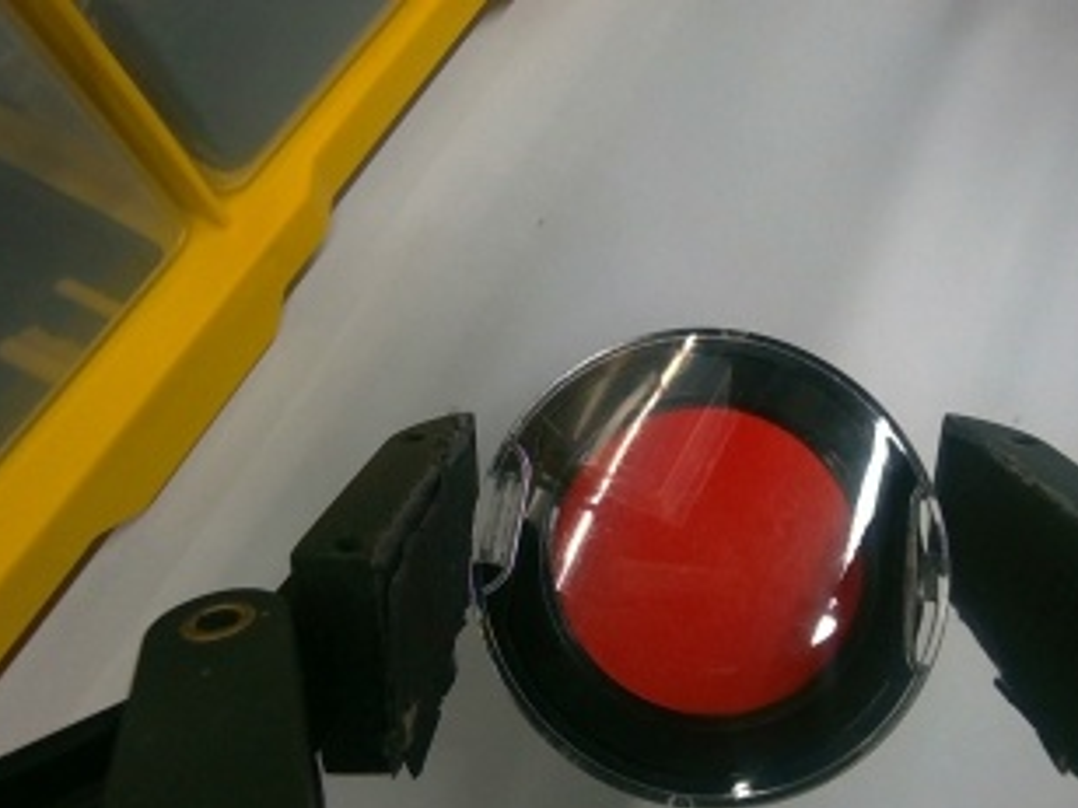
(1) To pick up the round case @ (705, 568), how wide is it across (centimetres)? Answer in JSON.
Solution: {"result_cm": 5.1}
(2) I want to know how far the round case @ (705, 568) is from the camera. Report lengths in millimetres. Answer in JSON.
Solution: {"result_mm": 83}
